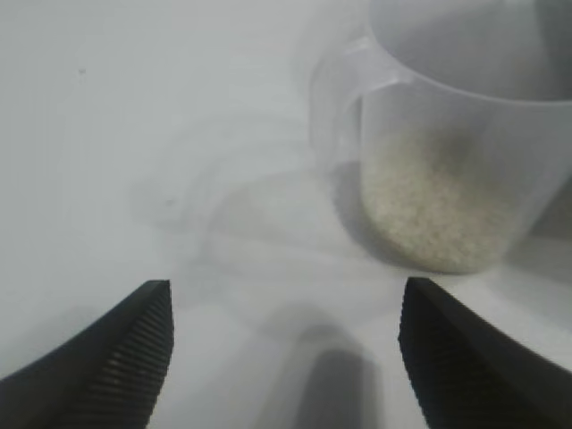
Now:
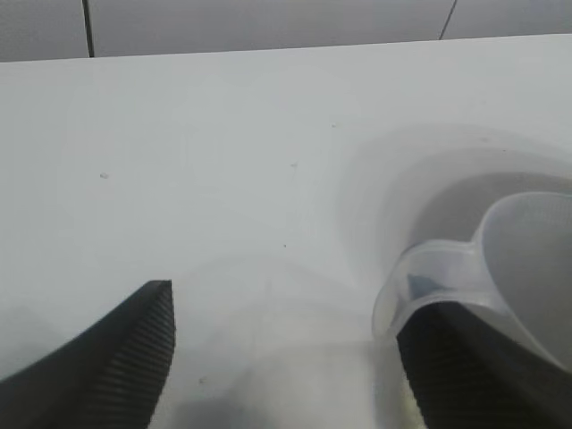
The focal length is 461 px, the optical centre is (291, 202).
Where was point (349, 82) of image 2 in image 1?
out of view
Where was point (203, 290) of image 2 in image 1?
[170, 150]
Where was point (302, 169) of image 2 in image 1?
[260, 42]
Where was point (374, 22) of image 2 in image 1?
out of view
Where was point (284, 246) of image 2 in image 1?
[242, 107]
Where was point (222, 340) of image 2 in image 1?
[188, 183]
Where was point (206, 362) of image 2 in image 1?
[174, 200]
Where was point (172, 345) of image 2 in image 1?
on the gripper
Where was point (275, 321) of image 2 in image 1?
[234, 164]
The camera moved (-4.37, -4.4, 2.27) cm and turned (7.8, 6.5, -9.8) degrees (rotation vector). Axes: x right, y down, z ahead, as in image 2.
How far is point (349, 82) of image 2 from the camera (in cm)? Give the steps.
Same point in image 1: out of view, so can't triangulate
Estimated depth ~ 35.6 cm
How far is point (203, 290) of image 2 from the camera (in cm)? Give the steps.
Same point in image 1: (170, 150)
Lens distortion: small
Without the rotation = (170, 150) rotated by (-7.8, -6.5, 9.8) degrees = (119, 187)
Disparity in y = 187 - 290 = -103 px
Pixels from centre = 187 - 202 = -15 px
Depth = (focal length * move down - pixels from centre * move ahead) / disparity = (461 * (-4.4) - (-15) * 2.27) / (-103) = (-2028.4 - (-34.05)) / (-103) = -1994.35 / (-103) = 19.4 cm
